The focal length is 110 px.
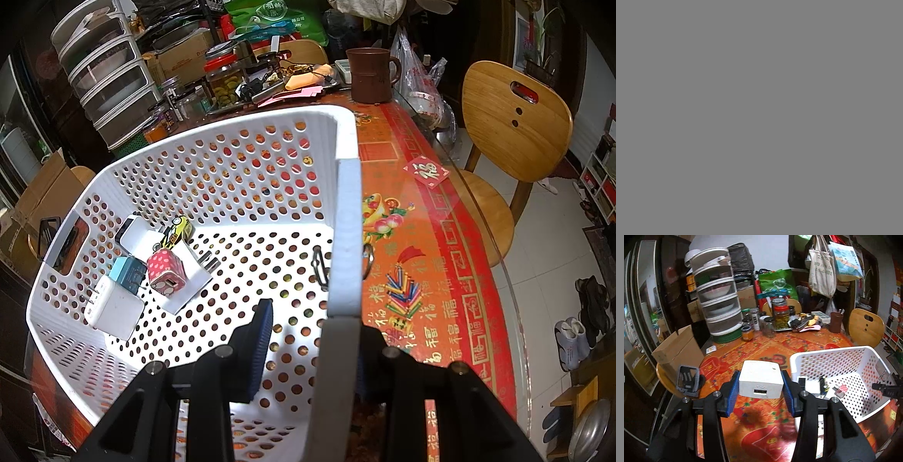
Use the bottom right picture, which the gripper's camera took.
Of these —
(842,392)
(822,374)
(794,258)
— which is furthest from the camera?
(794,258)

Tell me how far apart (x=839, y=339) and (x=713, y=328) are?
30.12 inches

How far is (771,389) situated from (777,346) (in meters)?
0.45

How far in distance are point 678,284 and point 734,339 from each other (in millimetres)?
985

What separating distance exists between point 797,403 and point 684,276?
147.7 centimetres

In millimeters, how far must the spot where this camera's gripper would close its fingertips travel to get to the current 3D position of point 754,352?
404

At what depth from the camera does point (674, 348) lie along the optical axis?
0.33 m

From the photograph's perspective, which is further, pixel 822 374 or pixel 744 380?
pixel 822 374

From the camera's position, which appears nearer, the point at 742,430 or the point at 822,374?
the point at 742,430

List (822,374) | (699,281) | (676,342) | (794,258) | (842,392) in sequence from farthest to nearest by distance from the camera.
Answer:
(794,258), (699,281), (676,342), (822,374), (842,392)

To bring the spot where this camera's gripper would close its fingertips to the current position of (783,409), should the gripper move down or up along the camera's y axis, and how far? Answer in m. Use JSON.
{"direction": "down", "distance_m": 0.158}

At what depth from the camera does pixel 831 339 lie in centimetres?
50.6

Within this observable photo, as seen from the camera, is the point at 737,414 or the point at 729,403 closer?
the point at 729,403

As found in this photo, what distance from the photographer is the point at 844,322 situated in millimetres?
830

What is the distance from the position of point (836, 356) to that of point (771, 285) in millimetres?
990

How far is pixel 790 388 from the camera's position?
85mm

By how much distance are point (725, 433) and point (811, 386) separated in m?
0.30

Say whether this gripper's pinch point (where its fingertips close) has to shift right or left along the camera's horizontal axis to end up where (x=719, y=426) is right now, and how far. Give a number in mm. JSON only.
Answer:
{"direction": "left", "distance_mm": 23}

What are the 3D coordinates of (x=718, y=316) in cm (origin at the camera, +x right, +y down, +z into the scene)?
(-24.8, -16.7, 58.1)

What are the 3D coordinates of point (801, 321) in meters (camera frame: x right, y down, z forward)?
(0.258, -0.148, 0.627)

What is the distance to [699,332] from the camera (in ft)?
3.64

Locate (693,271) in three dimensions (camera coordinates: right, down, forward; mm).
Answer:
(-391, -430, 422)

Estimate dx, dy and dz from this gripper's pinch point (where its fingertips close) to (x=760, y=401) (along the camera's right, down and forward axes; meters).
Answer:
(0.000, 0.147, 0.175)

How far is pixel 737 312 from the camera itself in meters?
0.64

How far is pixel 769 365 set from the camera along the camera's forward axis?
0.404ft

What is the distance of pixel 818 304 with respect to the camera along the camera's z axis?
2.995 feet

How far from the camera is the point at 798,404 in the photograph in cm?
6.5
